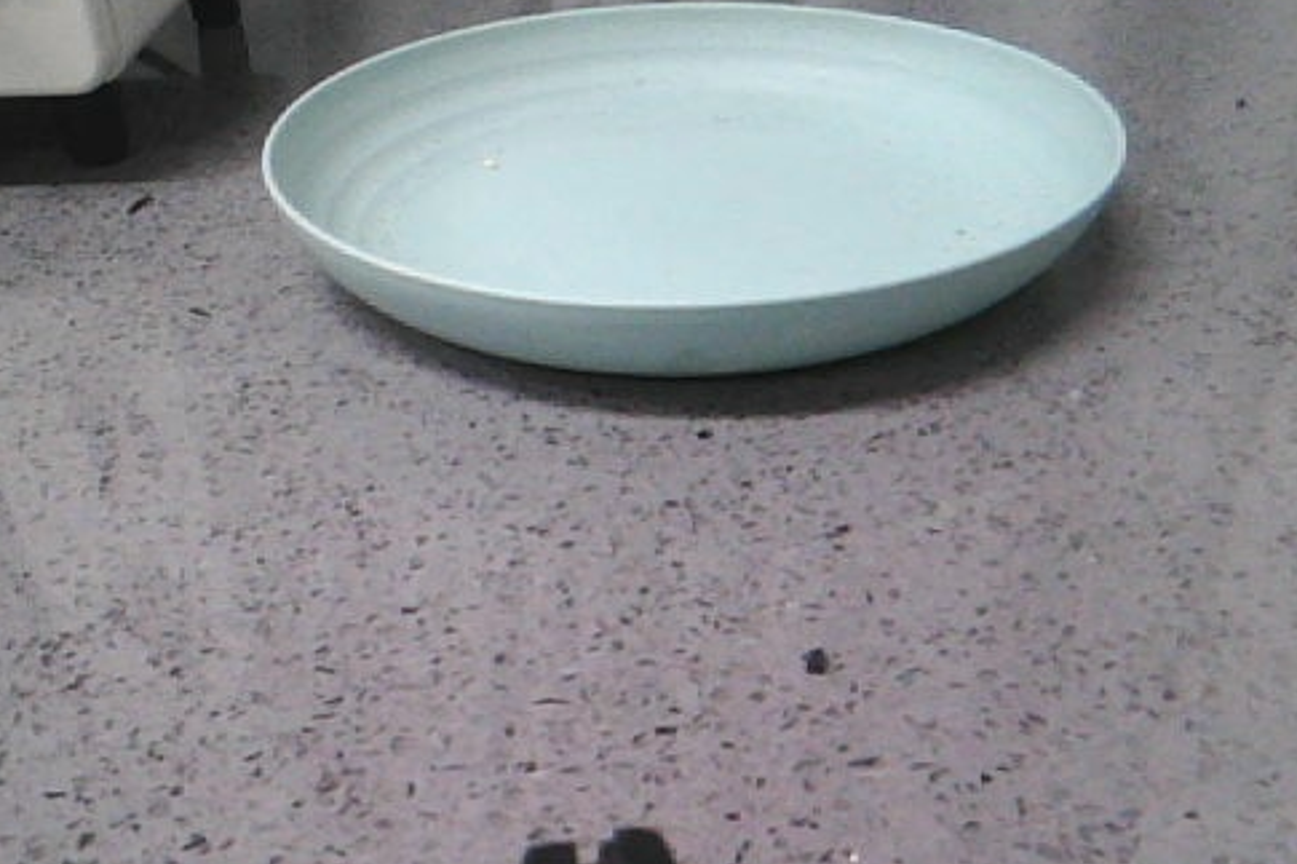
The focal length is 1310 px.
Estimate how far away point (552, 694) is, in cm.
19.9
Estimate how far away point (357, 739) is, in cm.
19.2
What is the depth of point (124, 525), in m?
0.238
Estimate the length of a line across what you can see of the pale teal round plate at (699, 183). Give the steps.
Physical span ≈ 18.7 cm
Edge pixels: (268, 189), (1116, 189)
Span in the image = 1116 − 268 = 848 px
